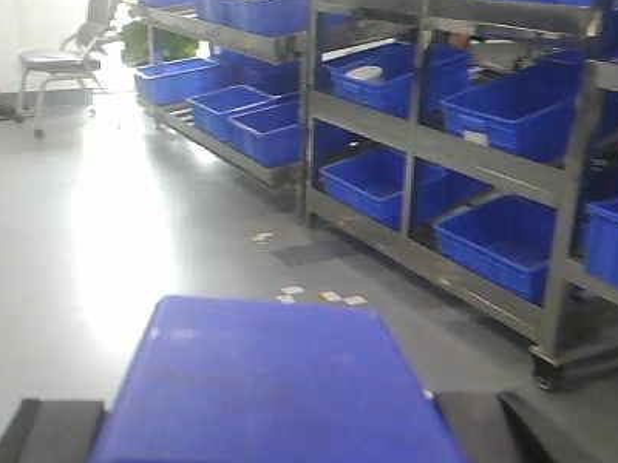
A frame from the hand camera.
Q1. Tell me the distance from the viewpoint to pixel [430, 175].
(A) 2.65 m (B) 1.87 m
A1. A

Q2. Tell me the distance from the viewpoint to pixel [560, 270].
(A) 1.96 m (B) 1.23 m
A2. A

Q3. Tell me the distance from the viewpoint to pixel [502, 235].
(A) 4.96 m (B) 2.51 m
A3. B

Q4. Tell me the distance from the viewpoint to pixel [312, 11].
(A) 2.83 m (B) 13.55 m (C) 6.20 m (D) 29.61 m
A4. A

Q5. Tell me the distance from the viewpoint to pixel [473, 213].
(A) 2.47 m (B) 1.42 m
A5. A

